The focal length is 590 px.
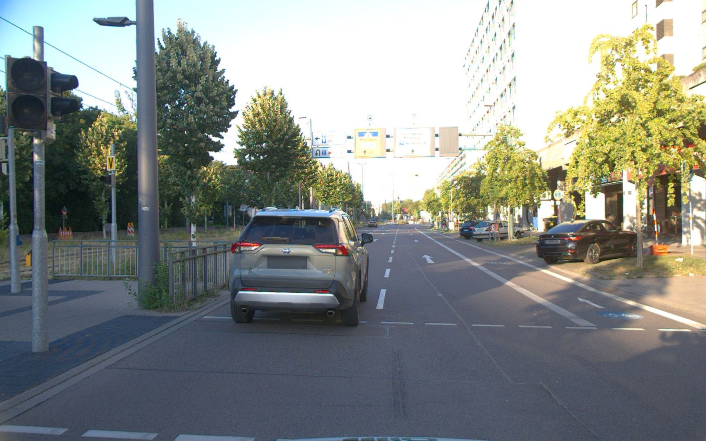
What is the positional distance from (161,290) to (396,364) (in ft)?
16.0

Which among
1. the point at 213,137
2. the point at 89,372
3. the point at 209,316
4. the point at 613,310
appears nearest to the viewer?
the point at 89,372

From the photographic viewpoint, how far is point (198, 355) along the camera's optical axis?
6.97 meters

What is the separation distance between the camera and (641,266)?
18971mm

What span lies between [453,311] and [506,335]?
2446 millimetres

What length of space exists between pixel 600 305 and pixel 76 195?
5667cm

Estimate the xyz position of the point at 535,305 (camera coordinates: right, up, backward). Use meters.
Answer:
(3.47, -1.66, -11.67)

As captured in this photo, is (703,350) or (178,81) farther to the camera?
(178,81)

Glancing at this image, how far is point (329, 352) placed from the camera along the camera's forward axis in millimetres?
7254

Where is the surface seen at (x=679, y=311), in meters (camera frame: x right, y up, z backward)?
(5.92, -1.66, -10.97)

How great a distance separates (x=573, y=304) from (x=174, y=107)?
1162cm

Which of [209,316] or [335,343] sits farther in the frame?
[209,316]

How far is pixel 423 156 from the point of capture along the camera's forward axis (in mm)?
39994

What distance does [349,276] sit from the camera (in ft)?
25.0

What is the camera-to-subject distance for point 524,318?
1013 centimetres

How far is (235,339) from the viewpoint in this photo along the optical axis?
7900 millimetres

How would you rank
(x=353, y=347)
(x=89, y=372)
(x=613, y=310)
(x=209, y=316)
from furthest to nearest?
(x=613, y=310) → (x=209, y=316) → (x=353, y=347) → (x=89, y=372)

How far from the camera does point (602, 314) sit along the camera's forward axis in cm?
1054

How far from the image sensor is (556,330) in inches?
356

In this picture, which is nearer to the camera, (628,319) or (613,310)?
(628,319)

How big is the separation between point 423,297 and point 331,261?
5.57m

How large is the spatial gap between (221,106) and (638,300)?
11739mm

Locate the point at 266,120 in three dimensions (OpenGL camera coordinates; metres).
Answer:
(-4.24, 4.21, -27.18)
